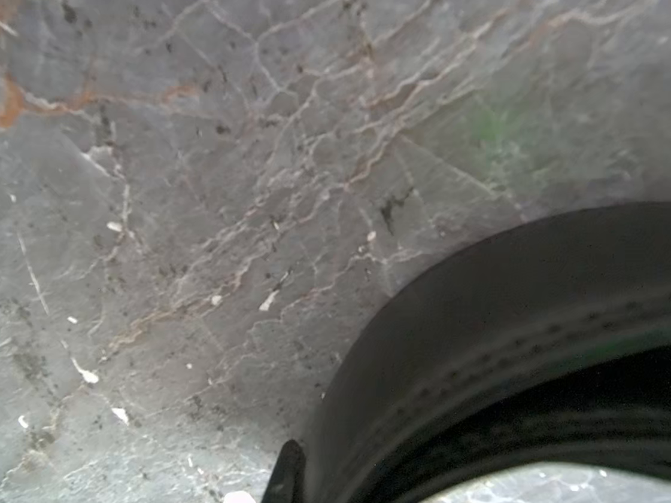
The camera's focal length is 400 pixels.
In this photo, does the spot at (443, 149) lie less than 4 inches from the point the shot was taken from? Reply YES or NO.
YES

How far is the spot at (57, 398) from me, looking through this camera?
3.9 inches

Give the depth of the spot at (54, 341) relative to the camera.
3.6 inches

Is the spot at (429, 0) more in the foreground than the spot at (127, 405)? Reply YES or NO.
YES

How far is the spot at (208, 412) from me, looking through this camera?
3.7 inches

